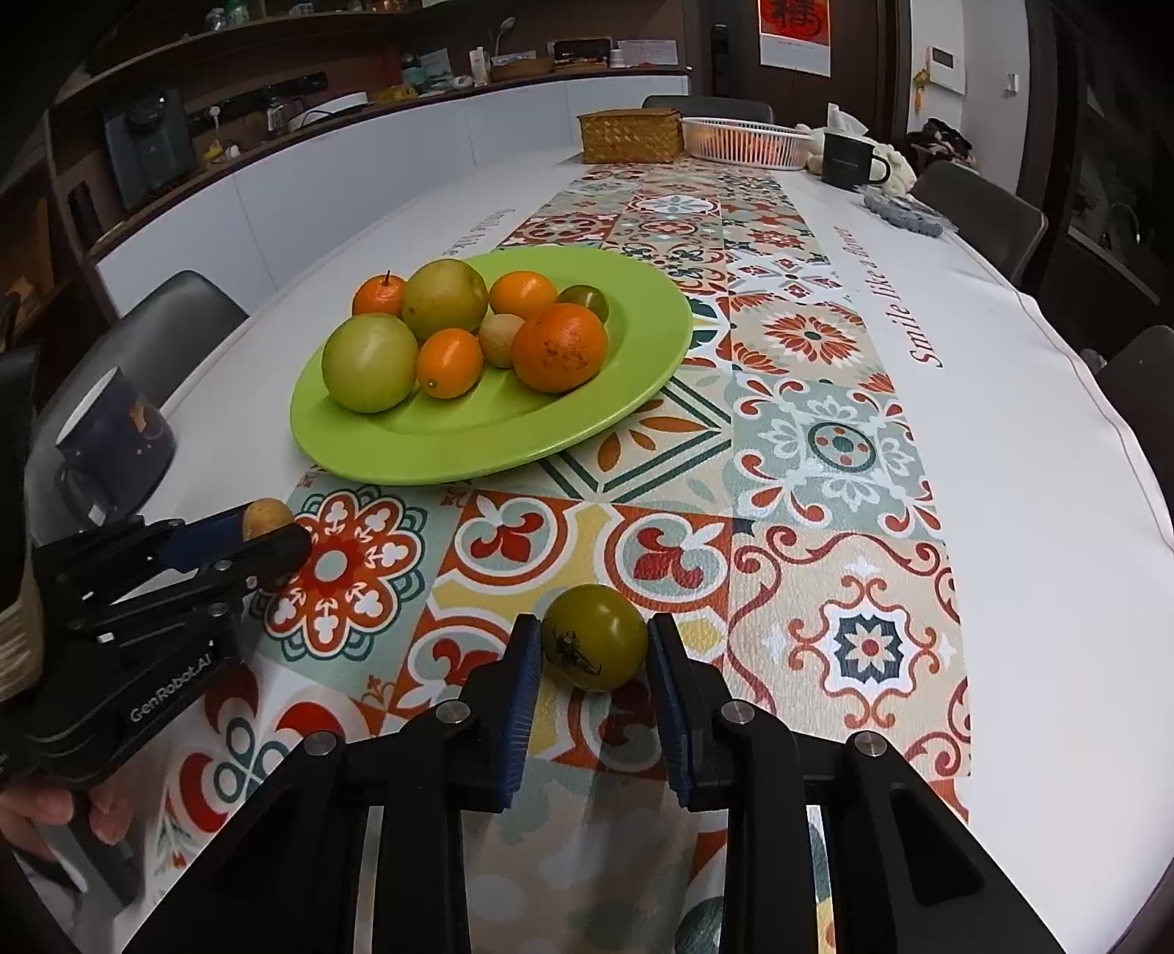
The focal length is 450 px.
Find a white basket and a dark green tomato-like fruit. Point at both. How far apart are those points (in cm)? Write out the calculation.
White basket: at (742, 144), depth ≈ 55.5 cm
Dark green tomato-like fruit: at (596, 637), depth ≈ 10.7 cm
Offset in the image plane ≈ 69.1 cm
Depth offset = 55.5 - 10.7 = 44.8 cm
Total distance = √(offset in the image plane² + depth offset²) = √(69.1² + 44.8²) = 82.4 cm
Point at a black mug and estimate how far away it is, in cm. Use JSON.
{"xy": [852, 158], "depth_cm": 47.0}
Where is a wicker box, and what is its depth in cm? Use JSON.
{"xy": [632, 136], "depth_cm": 56.3}
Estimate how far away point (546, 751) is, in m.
0.114
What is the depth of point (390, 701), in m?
0.125
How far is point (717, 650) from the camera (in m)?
0.129
